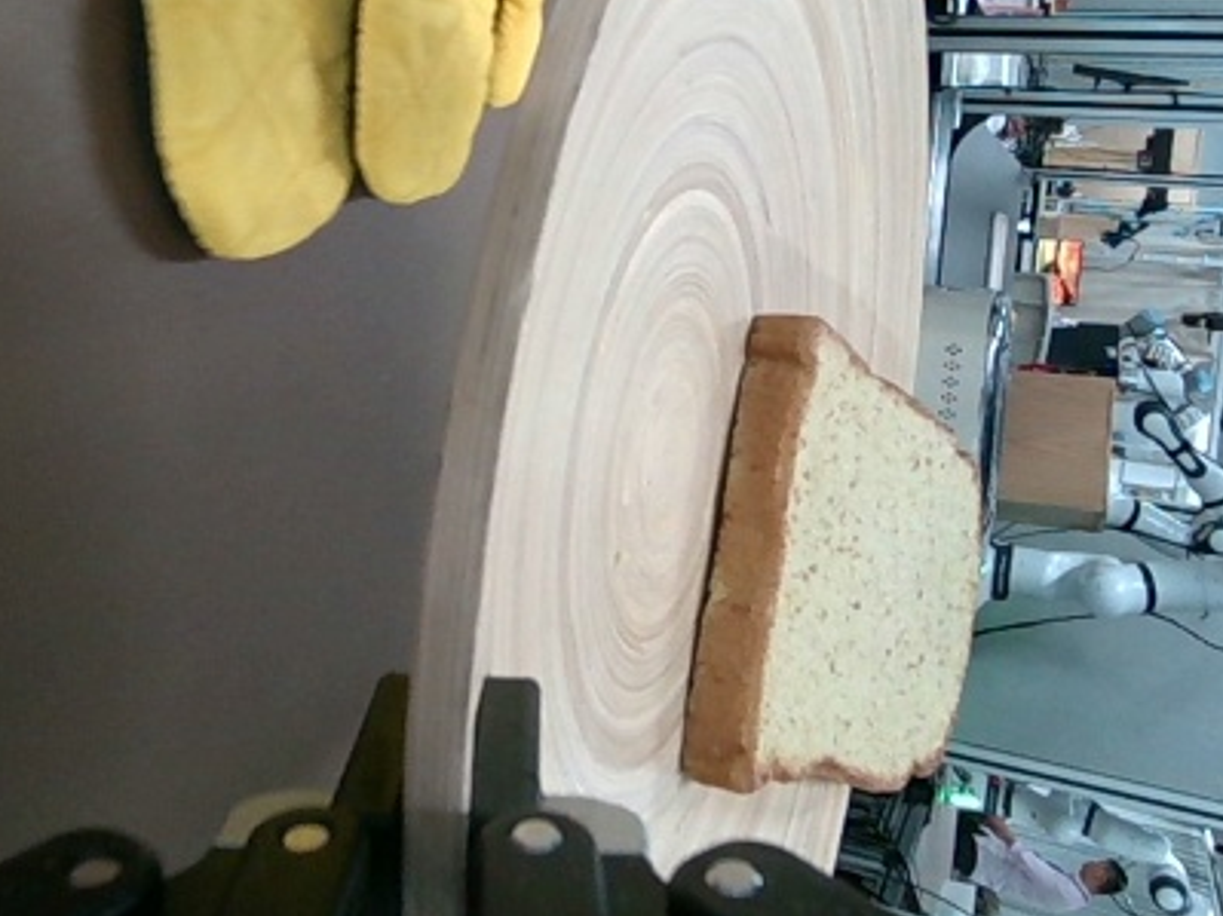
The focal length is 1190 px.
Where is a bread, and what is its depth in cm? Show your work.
Position in the image: (835, 635)
Endpoints: (811, 777), (877, 378)
Apparent size = sqrt((877 - 811)^2 + (777 - 378)^2) = 404 px
Actual size: about 10.0 cm
Distance from the camera = focal length * actual size / apparent size = 1190 * 10.0 / 404 = 29.5 cm
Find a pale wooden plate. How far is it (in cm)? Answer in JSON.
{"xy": [718, 139], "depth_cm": 23.9}
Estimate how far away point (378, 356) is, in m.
0.446
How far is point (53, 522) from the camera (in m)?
0.309
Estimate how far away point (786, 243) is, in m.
0.279
